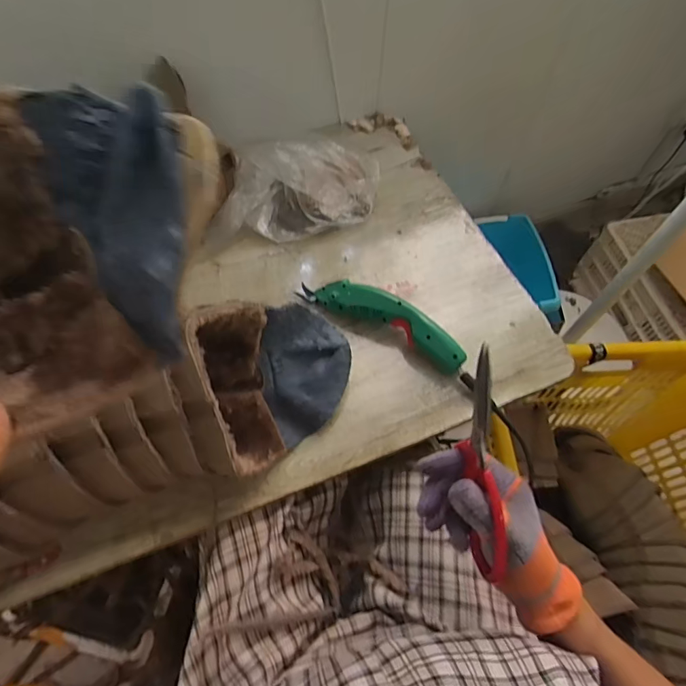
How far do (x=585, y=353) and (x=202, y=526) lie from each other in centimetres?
67.8

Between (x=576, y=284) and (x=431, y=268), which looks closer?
(x=431, y=268)

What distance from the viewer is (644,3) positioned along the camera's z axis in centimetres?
97.6

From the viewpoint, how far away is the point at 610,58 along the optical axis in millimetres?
1122

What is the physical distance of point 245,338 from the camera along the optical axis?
47.9 cm

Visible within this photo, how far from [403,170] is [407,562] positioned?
625 mm

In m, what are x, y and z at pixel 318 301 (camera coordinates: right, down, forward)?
(-0.034, -0.058, 0.633)

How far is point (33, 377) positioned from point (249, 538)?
30.9 cm

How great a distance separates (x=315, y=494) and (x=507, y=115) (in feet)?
4.087

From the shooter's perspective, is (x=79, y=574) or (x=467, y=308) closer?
(x=79, y=574)

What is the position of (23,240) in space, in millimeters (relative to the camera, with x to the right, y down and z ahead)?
(-193, -62, 270)

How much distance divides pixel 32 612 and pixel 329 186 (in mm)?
842

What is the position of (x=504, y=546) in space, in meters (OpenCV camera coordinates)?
(0.117, 0.147, 0.321)

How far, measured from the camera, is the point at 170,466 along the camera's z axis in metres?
0.431

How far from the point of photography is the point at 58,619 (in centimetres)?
73.4

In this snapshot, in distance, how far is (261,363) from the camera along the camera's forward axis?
50.9 centimetres

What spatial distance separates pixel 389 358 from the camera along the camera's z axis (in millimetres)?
598

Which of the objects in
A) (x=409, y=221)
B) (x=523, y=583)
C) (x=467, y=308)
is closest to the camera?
(x=523, y=583)

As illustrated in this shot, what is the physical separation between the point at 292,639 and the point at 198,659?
0.298 feet

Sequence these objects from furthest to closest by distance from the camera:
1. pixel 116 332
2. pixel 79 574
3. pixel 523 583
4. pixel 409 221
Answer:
pixel 409 221, pixel 79 574, pixel 523 583, pixel 116 332

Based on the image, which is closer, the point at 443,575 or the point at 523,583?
the point at 523,583

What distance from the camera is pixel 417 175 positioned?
781 mm

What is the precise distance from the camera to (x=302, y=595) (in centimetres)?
50.5
